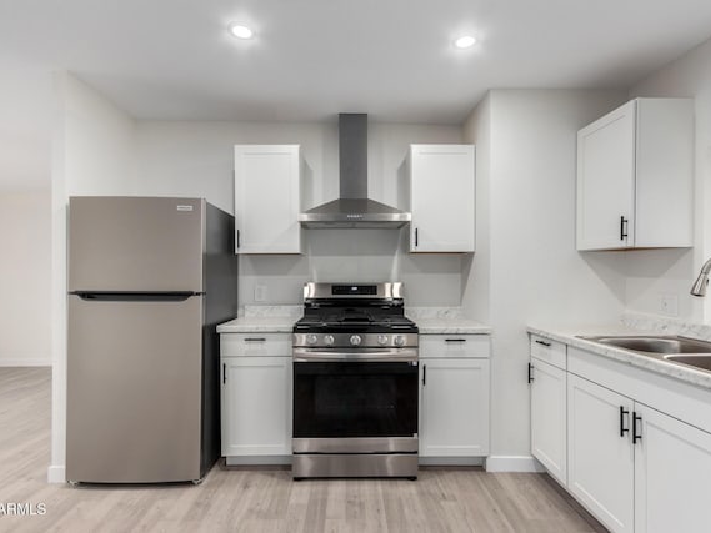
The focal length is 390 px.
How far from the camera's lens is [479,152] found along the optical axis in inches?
110

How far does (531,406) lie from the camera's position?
2.56 m

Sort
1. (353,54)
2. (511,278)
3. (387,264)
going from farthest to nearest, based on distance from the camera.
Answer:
(387,264)
(511,278)
(353,54)

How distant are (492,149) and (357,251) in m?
1.27

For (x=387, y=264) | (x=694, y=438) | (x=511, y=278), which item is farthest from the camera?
(x=387, y=264)

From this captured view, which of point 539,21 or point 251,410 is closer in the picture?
point 539,21

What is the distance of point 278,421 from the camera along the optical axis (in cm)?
259

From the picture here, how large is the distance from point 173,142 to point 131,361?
183 cm

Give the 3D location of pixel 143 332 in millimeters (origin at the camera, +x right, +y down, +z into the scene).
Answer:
(-1255, 392, 2326)

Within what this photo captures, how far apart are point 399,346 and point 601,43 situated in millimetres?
2027

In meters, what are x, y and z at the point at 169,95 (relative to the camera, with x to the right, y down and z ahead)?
(-1.29, -1.19, 2.73)

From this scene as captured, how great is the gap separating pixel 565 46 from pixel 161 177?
2994 mm

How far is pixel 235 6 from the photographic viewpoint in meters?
1.82

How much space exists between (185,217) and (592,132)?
255 centimetres

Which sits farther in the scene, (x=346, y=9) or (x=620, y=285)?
(x=620, y=285)

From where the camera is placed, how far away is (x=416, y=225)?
2.85 metres

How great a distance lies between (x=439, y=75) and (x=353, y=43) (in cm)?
64

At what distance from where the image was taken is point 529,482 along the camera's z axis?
244 centimetres

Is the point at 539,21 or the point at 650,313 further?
the point at 650,313

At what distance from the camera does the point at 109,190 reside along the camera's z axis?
9.39 feet

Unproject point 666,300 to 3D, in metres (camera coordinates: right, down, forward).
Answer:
(1.81, 0.20, 2.27)

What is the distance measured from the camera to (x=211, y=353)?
2.52 m

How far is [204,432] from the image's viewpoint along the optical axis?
7.95 ft
